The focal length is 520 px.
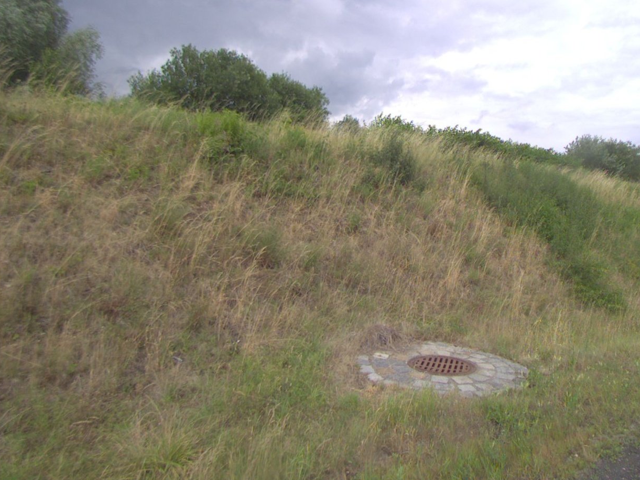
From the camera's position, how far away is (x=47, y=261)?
20.2 feet

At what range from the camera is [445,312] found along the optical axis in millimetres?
7601

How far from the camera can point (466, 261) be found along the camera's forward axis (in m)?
10.2

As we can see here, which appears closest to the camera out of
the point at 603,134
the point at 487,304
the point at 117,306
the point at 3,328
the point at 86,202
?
the point at 3,328

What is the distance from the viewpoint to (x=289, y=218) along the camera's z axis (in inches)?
344

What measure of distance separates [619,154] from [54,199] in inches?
2094

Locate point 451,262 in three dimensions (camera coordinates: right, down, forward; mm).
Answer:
(2474, 411, 9604)

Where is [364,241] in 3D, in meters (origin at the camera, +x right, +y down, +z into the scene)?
(0.81, 0.03, 9.21)

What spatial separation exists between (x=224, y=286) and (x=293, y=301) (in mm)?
888

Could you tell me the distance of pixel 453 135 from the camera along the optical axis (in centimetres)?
2952

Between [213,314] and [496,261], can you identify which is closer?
[213,314]

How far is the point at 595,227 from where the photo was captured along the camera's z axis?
15.4m

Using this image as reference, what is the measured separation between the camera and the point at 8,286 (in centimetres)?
572

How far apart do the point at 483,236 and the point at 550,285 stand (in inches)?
69.0

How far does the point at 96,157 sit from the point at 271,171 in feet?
9.56

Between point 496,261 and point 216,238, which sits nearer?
point 216,238

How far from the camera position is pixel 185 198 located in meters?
8.34

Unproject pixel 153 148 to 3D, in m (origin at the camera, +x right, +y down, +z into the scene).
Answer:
(-2.76, -1.49, 9.11)

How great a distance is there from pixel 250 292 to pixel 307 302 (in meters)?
0.75

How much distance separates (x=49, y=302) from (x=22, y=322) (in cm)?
45

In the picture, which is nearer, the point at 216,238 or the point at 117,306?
the point at 117,306

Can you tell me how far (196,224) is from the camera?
786 centimetres

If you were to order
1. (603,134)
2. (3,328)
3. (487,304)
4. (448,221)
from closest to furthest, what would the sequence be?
(3,328), (487,304), (448,221), (603,134)
